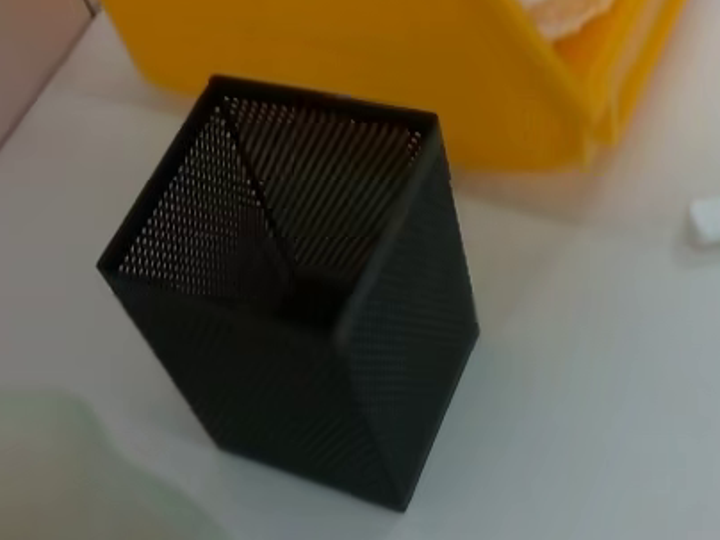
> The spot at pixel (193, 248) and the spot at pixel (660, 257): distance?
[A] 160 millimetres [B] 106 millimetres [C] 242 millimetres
A
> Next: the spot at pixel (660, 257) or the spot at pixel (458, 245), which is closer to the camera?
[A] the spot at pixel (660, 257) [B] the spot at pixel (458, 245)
B
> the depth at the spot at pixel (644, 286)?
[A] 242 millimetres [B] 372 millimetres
B
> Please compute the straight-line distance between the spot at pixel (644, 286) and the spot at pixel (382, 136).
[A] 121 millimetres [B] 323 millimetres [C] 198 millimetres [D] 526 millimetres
A
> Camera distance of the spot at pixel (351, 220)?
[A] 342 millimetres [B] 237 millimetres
A
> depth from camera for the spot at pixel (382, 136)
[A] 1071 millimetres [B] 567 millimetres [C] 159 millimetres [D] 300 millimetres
D
